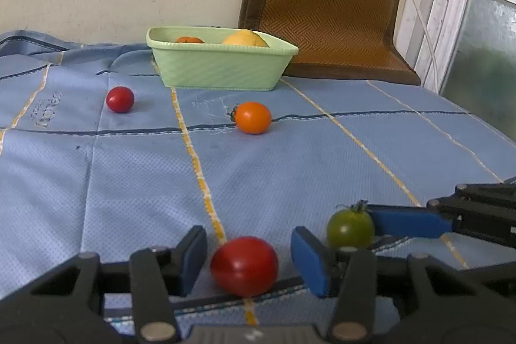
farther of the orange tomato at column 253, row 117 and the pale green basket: the pale green basket
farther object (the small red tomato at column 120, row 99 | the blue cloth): the small red tomato
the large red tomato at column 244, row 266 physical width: 30 millimetres
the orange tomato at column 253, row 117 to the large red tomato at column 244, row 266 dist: 152 millimetres
